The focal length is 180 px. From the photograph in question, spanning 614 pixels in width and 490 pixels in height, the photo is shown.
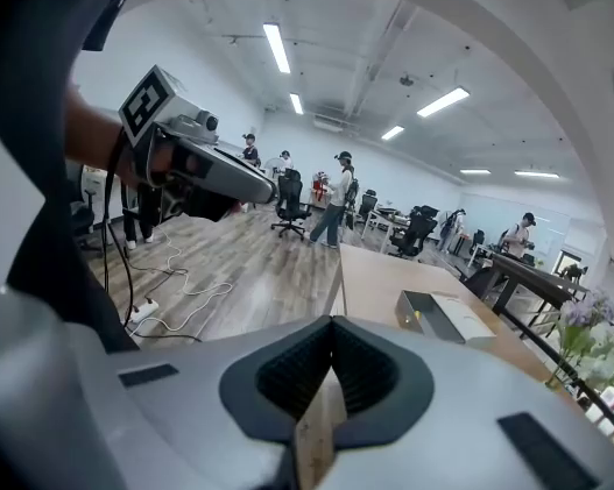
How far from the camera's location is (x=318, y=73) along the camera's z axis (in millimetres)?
2785

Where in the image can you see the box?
(442, 318)

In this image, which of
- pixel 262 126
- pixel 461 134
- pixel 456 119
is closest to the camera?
pixel 456 119

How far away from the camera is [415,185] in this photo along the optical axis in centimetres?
495.1

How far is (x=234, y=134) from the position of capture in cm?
390.1

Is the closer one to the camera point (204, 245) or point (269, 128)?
point (204, 245)

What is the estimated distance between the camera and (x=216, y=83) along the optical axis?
8.271 ft

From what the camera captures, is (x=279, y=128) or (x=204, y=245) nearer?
(x=204, y=245)

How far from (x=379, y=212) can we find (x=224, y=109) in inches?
163.76

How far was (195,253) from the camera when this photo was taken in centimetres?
191.4

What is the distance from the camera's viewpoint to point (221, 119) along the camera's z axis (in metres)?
3.220

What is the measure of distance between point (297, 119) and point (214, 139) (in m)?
6.012

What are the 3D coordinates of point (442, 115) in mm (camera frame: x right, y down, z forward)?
(3155, -3076, 2786)

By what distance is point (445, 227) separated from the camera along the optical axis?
464.3 cm

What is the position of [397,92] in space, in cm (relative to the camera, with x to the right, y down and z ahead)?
(188.8, -331.6, 267.7)

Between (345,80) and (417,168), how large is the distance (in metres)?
3.661

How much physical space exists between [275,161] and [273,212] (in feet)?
5.680

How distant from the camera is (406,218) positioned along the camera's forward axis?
290.8 cm
